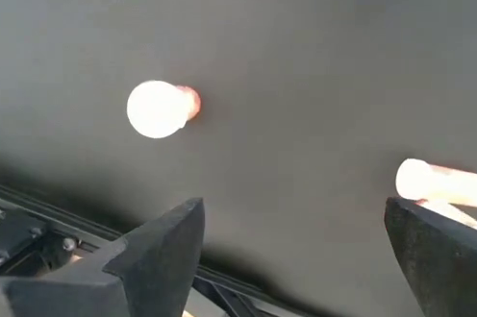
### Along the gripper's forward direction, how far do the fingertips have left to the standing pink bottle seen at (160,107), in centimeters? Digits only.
4.7

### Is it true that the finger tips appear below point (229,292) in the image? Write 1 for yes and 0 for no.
0

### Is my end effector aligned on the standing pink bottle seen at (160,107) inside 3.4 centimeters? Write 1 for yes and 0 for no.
0

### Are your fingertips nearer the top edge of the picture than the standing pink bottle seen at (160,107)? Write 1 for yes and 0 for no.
0

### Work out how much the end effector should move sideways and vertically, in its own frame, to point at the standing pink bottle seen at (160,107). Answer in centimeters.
5.9 left, 2.8 up

